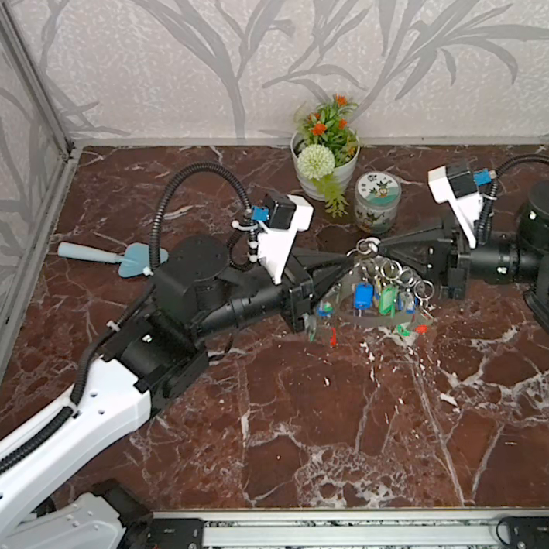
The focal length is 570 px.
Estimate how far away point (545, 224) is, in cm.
58.3
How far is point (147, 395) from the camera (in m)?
0.529
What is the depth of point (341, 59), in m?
1.132
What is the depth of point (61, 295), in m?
1.003
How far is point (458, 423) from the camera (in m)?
0.862
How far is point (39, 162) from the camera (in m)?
1.216
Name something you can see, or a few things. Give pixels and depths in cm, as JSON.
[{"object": "potted flower plant", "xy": [324, 145], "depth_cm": 102.6}, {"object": "round green tin can", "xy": [377, 192], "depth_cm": 104.0}]
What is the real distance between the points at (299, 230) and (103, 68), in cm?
72.9
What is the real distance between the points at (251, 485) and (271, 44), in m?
0.760
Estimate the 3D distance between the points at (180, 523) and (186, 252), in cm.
44.6
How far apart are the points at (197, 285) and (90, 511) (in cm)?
30.4
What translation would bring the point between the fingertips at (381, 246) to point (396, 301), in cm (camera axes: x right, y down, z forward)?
1.9, 6.8, 1.0
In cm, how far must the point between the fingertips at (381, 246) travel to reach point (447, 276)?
9.1
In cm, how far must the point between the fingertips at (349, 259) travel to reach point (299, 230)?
10.3
